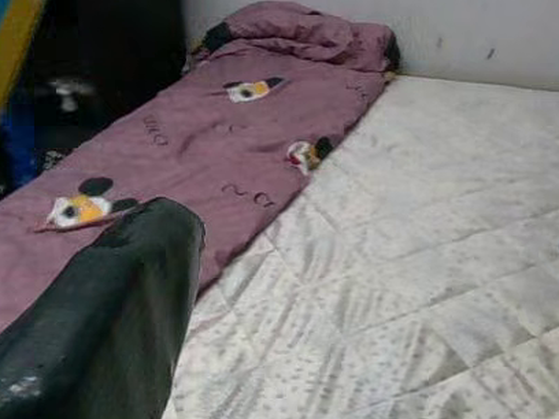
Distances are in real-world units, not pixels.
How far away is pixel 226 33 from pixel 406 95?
48.6 cm

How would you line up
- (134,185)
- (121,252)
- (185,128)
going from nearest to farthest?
1. (121,252)
2. (134,185)
3. (185,128)

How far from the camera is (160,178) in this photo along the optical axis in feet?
3.05

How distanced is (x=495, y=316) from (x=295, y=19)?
36.38 inches

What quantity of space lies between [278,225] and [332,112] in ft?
1.15

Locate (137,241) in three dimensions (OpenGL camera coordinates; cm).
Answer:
(-2.0, -0.5, -8.1)

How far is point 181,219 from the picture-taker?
0.312 ft

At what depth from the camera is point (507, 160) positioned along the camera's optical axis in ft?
3.09

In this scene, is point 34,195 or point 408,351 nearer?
point 408,351

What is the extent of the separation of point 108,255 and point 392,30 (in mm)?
1267

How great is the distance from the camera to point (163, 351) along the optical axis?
0.09 m

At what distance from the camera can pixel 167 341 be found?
3.41 inches

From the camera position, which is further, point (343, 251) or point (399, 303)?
point (343, 251)

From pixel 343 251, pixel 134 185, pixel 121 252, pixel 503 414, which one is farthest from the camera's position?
pixel 134 185

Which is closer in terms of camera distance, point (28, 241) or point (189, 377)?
point (189, 377)

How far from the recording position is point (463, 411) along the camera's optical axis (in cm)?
53.2

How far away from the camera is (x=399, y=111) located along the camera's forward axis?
1151mm

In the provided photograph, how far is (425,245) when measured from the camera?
29.82 inches

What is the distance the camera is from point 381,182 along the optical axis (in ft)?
2.98

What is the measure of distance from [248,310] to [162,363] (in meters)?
0.61

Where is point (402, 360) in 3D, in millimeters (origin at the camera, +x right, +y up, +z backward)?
(133, -164, -592)

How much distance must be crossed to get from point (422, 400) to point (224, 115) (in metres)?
0.72

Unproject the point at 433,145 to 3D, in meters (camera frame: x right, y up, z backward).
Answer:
(0.286, 0.118, -1.009)
